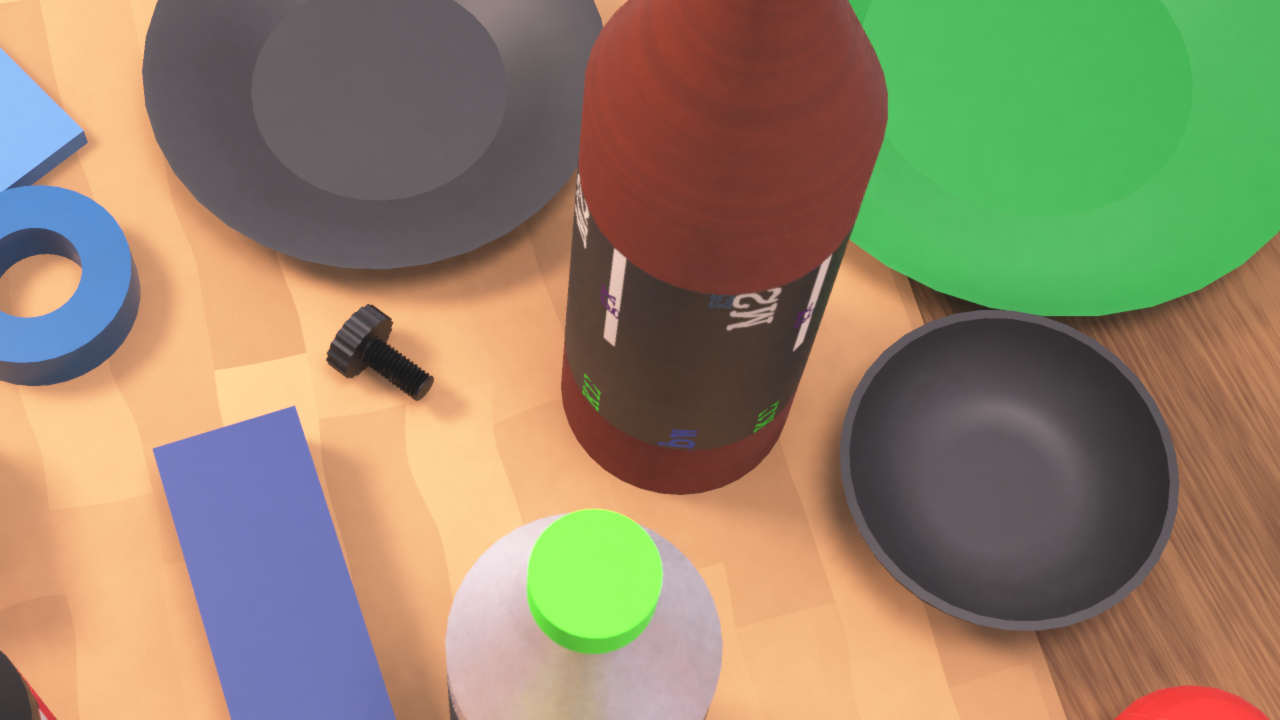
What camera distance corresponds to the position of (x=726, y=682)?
25.43 inches

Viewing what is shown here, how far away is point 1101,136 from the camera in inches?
28.73

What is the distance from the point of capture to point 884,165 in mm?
715

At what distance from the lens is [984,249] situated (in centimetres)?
70.0

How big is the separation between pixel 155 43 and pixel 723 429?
241mm

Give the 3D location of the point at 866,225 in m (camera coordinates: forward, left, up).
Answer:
(0.695, -0.076, 0.045)

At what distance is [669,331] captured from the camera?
1.830 ft

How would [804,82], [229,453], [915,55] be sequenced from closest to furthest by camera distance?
[804,82]
[229,453]
[915,55]

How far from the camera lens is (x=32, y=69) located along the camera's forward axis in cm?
71.7

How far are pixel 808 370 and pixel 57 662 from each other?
0.257 meters

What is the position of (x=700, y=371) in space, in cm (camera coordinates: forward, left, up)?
(57.8, -1.7, -0.3)

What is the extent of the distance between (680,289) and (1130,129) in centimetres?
26.4

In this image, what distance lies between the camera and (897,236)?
0.695 meters

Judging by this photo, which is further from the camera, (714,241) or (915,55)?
(915,55)

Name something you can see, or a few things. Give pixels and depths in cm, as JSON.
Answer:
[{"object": "plate", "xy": [370, 118], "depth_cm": 71.3}]

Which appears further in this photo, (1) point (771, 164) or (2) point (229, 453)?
(2) point (229, 453)

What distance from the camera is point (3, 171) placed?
2.268 feet

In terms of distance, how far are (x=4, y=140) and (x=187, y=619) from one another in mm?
178
